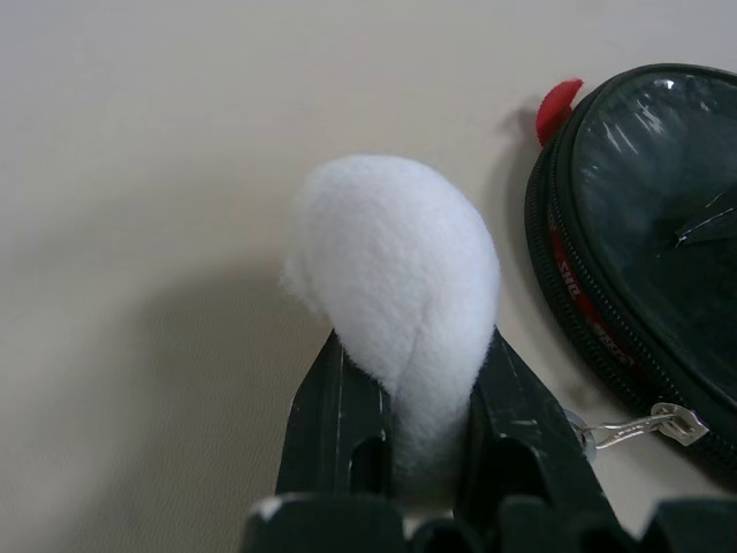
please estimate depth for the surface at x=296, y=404 6.1 centimetres, roughly.
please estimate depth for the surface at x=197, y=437 9.7 centimetres, roughly.
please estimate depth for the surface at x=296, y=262 7.2 centimetres, roughly.
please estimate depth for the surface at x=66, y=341 10.5 centimetres, roughly.
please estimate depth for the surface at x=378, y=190 6.5 centimetres, roughly.
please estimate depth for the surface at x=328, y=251 6.8 centimetres, roughly.
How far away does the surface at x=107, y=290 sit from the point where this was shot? It's 11.3 centimetres away.
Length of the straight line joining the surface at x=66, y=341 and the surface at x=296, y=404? Approximately 7.5 centimetres.
